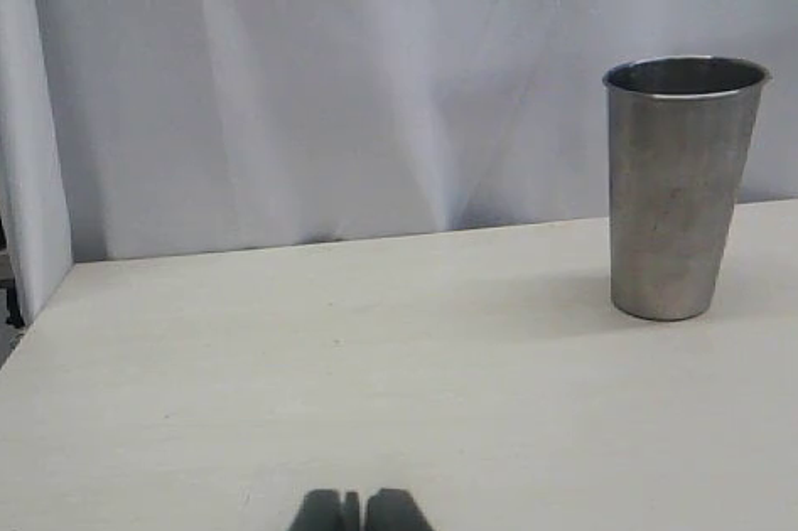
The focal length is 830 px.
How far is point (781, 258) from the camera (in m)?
0.58
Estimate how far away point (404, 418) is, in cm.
46.5
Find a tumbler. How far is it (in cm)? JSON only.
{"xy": [677, 186], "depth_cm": 47.7}
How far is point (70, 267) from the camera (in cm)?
70.1
